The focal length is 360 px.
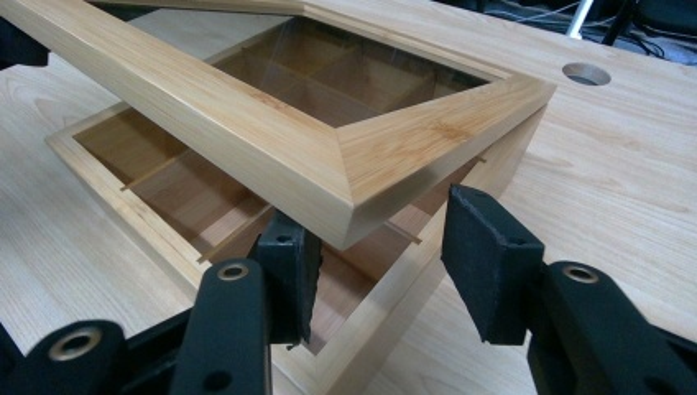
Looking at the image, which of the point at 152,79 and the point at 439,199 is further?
the point at 439,199

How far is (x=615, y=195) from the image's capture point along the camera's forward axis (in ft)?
0.919

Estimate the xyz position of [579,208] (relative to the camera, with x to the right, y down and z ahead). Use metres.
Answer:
(0.178, 0.009, 0.272)

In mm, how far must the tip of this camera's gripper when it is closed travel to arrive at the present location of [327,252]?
136

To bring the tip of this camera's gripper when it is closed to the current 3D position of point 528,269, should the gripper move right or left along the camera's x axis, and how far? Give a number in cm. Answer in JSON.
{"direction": "right", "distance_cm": 2.7}

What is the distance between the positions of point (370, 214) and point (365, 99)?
0.265 m

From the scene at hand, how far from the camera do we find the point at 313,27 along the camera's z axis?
32.3 centimetres

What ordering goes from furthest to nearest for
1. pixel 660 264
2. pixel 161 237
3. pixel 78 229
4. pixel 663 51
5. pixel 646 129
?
1. pixel 663 51
2. pixel 646 129
3. pixel 78 229
4. pixel 660 264
5. pixel 161 237

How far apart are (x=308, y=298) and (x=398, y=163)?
0.038m

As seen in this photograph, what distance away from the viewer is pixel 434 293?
0.227 meters

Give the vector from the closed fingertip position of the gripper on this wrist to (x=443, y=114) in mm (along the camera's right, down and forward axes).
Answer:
(29, -40, 30)

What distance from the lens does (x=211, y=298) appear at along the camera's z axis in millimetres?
59

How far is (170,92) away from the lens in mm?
89

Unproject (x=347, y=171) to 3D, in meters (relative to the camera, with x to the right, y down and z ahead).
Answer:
(0.000, -0.005, 0.076)

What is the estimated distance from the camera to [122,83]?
4.20 inches

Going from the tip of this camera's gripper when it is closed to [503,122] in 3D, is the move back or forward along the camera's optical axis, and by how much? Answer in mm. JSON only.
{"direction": "forward", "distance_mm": 50}

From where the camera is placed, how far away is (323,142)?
84mm

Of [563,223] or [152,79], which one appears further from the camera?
[563,223]

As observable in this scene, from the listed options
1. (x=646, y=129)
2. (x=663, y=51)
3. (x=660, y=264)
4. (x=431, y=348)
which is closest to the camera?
(x=431, y=348)

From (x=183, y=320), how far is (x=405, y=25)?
1.650ft

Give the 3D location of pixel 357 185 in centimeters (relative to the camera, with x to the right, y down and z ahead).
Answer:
(0.2, -0.2, 7.3)

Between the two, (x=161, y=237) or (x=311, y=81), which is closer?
(x=161, y=237)

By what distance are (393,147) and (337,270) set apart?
156mm

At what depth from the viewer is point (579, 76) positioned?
413 millimetres

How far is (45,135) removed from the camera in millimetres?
337

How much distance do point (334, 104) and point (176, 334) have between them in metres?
0.211
